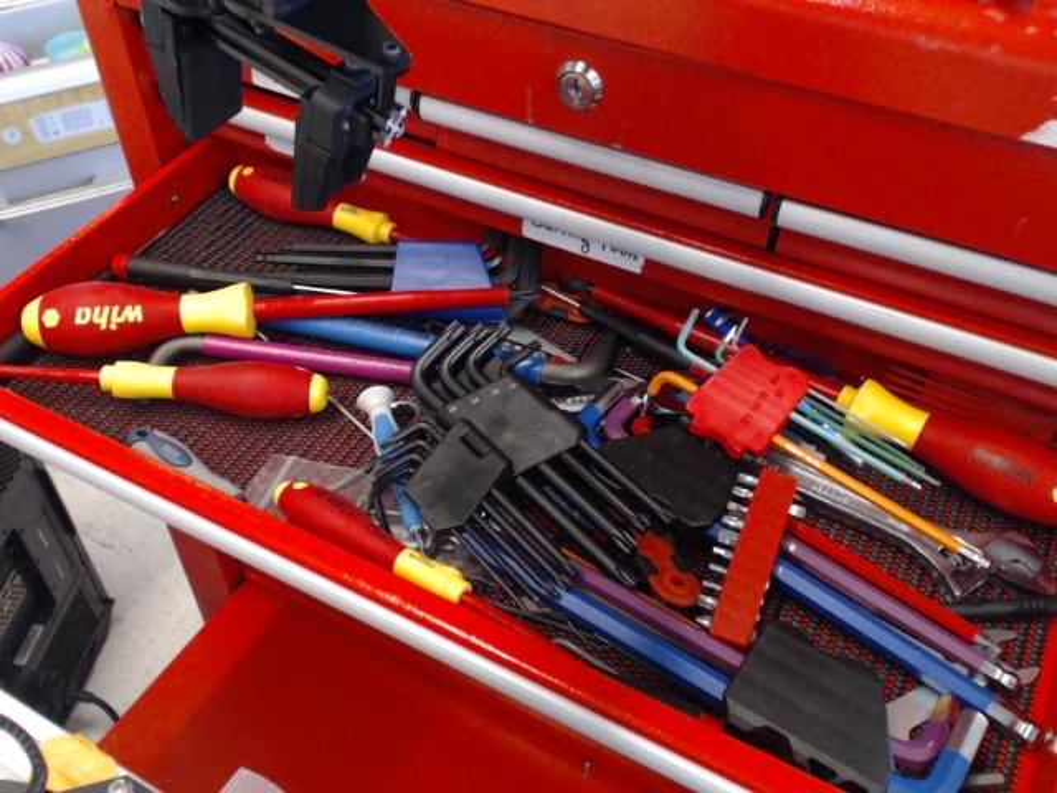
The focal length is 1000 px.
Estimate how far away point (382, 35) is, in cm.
28.4
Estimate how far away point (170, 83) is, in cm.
31.9
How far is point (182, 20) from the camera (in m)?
0.303
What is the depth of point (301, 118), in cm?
29.5
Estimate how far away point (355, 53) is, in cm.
27.7
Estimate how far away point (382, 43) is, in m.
0.282
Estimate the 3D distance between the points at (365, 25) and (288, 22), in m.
0.022
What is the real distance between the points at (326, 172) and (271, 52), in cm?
3.8
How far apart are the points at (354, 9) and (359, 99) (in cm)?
2.5
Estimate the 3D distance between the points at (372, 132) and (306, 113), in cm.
2.0
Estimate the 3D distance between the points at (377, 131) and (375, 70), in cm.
2.1
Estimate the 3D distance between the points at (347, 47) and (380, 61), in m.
0.010
